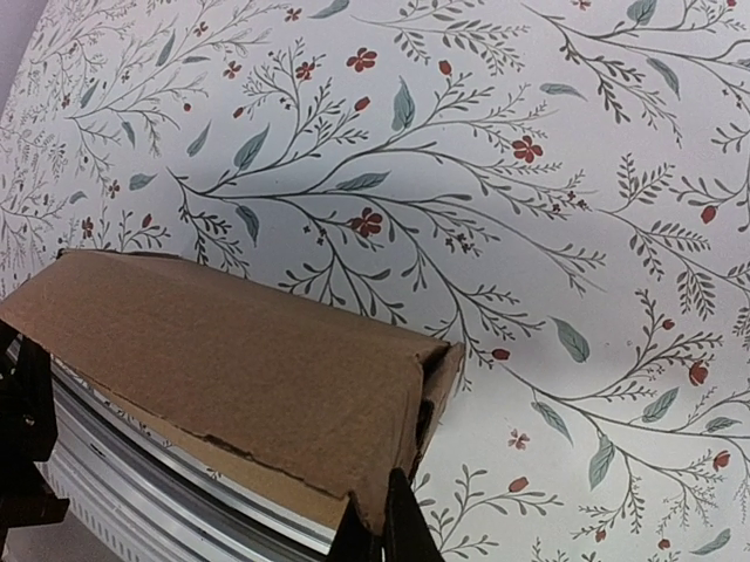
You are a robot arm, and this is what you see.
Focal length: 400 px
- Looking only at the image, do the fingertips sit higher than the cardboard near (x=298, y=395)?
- No.
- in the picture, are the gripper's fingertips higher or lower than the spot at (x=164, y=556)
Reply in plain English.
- In the picture, the gripper's fingertips appear higher than the spot at (x=164, y=556).
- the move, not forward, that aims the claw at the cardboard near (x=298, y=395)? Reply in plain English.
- The sideways and vertical offset from the gripper's axis to the cardboard near (x=298, y=395) is 2.1 centimetres to the left and 1.9 centimetres up.
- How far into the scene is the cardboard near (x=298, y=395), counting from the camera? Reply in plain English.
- The cardboard near (x=298, y=395) has a depth from the camera of 9.7 centimetres.
